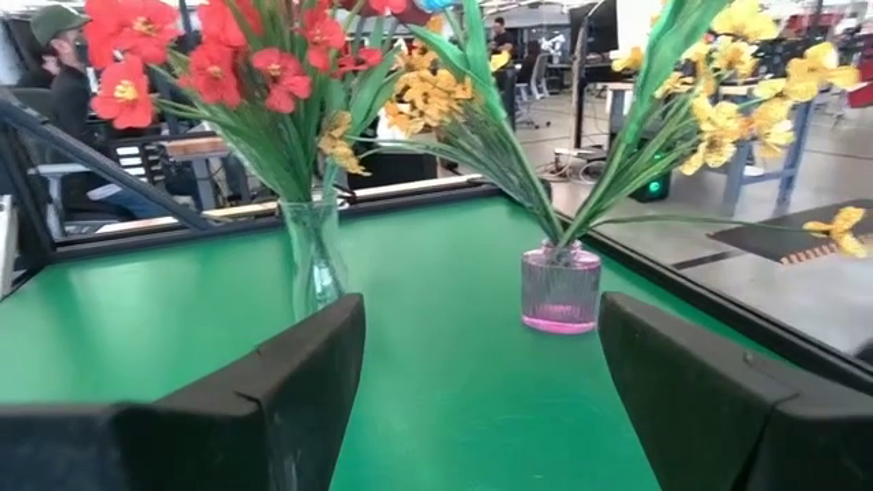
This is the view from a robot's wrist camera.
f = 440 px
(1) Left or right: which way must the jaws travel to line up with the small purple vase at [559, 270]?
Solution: right
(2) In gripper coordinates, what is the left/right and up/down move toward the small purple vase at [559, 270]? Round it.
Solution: 10 cm to the right, 10 cm down
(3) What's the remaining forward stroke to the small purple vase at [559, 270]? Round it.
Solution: 25 cm
